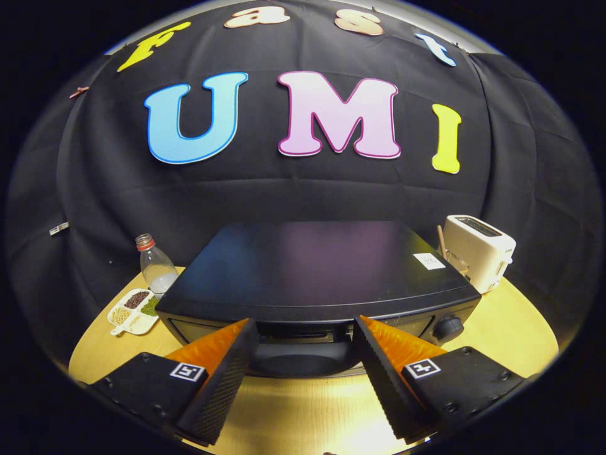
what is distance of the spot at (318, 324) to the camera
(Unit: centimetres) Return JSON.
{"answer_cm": 13.9}
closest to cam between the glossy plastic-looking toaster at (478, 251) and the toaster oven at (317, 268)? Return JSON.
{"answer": "toaster oven"}
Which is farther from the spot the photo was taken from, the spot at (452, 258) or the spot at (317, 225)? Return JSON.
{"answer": "spot at (452, 258)"}
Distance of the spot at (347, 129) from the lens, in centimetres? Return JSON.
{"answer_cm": 50.4}
